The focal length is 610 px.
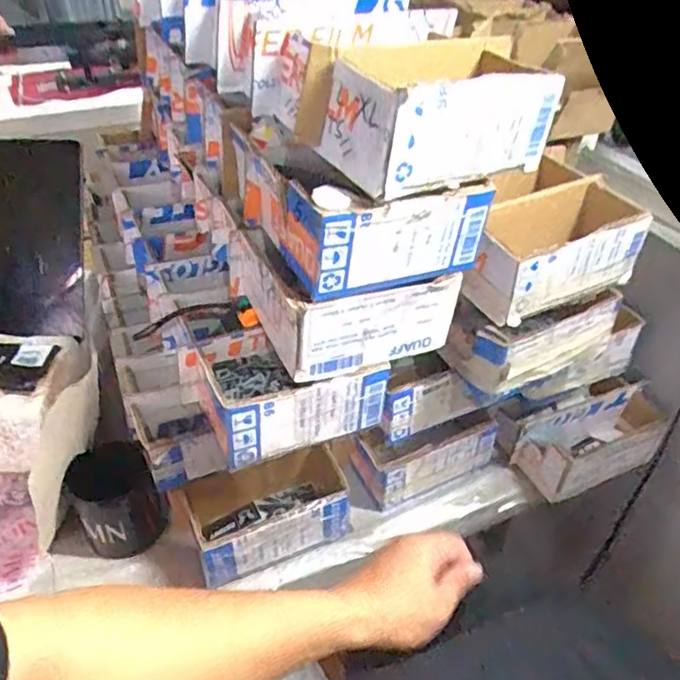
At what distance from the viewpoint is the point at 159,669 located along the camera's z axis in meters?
0.343

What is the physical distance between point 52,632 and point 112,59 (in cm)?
139.4

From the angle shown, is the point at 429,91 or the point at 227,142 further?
the point at 227,142

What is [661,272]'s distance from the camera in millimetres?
716

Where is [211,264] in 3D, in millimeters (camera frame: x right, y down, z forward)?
(-138, -81, 651)

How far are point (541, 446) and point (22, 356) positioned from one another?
0.609m

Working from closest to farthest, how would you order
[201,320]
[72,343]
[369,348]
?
1. [369,348]
2. [201,320]
3. [72,343]

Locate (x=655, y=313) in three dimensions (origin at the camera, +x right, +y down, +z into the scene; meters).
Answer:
(0.379, -0.032, 0.731)

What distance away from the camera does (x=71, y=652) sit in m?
0.310

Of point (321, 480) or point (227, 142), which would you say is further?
point (321, 480)

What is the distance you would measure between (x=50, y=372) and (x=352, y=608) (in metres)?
0.449

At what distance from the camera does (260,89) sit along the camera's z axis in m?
0.493

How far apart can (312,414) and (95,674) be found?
0.255 metres

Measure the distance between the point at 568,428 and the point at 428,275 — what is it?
1.177 feet

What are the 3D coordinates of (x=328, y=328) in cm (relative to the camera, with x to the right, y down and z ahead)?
(-0.9, -0.9, 48.4)

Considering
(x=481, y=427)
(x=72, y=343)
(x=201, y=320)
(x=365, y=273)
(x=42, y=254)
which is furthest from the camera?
(x=42, y=254)

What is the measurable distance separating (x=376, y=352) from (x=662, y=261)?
0.407 metres

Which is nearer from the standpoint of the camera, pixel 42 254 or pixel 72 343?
pixel 72 343

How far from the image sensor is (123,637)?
33.3 cm

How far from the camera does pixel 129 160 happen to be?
877 millimetres

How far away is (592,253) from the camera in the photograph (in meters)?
0.545

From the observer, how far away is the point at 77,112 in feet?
4.444

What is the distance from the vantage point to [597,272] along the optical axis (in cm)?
56.8
